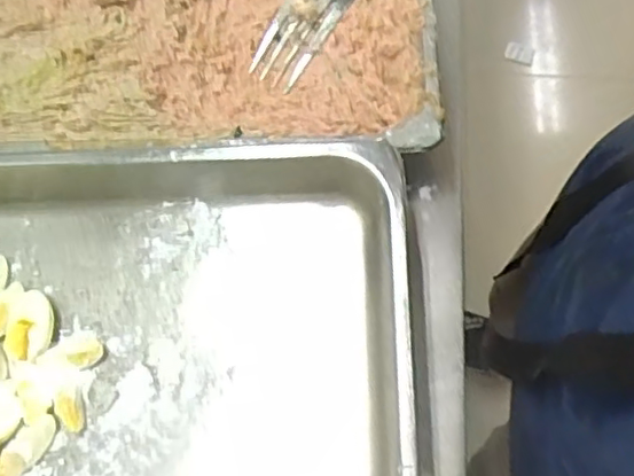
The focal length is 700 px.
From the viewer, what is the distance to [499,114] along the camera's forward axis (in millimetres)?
1842

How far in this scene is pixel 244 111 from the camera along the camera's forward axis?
64.1 cm

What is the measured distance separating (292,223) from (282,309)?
0.078m

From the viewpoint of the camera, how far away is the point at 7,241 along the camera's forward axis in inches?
25.75

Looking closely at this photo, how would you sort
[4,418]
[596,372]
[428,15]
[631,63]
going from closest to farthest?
1. [596,372]
2. [4,418]
3. [428,15]
4. [631,63]

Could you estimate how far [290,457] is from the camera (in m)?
0.579

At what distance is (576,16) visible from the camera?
1673 mm

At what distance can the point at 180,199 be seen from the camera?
2.104ft

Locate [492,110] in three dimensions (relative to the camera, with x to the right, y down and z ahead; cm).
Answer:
(46.6, -33.9, 183.2)

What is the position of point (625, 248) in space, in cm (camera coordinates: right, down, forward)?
(19.0, 0.6, 43.1)

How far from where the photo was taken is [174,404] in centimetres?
59.1

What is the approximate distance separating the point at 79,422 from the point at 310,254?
236 mm

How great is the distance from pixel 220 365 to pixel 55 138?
0.255 metres

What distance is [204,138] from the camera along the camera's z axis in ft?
2.066

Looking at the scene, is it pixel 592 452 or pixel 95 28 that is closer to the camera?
pixel 592 452

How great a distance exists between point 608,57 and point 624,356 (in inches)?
61.56

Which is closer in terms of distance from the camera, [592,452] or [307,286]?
[592,452]

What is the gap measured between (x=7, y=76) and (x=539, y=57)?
1.530 meters

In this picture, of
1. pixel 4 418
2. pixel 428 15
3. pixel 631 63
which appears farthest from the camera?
pixel 631 63

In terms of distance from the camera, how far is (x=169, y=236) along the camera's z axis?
64.3 cm

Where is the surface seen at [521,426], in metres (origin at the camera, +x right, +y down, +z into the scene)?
(0.160, 0.147, 0.559)

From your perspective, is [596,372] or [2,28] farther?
[2,28]

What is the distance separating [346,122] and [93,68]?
0.248m
